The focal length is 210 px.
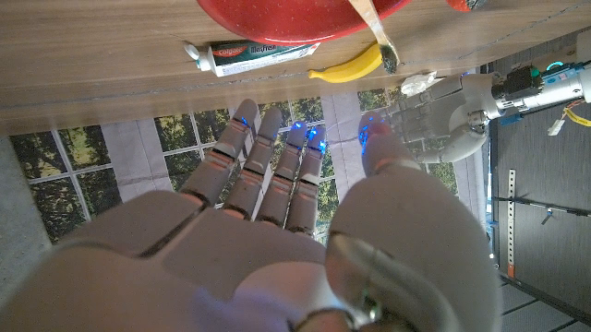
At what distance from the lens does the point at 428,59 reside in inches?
20.23

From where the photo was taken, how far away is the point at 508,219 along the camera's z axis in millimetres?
1626

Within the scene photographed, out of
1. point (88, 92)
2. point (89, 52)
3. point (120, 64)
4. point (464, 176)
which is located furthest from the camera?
point (464, 176)

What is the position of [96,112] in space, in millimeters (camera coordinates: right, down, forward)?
(-487, -136, 499)

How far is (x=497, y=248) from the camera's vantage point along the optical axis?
1737 millimetres

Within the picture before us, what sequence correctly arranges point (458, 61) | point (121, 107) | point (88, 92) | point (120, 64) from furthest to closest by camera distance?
point (458, 61), point (121, 107), point (88, 92), point (120, 64)

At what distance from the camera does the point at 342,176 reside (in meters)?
0.783

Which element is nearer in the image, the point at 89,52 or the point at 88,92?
the point at 89,52

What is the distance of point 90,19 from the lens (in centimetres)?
20.4

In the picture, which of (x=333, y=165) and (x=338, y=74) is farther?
(x=333, y=165)

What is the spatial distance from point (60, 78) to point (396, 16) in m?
0.498

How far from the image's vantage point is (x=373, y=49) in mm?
368

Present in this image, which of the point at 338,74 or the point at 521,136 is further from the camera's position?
the point at 521,136

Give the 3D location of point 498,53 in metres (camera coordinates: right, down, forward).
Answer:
(0.551, -0.305, 0.574)

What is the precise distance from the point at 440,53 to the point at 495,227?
1.914 m

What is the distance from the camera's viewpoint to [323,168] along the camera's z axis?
2.521 ft

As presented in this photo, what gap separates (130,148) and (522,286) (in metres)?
2.644

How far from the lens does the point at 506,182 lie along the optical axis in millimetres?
1591

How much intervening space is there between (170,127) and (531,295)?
254.1 cm

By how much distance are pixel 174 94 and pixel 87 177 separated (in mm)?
455

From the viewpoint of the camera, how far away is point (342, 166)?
2.561 ft

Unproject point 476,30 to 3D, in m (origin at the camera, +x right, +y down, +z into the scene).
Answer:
(0.336, -0.248, 0.392)

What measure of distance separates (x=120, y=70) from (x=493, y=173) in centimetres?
226.9
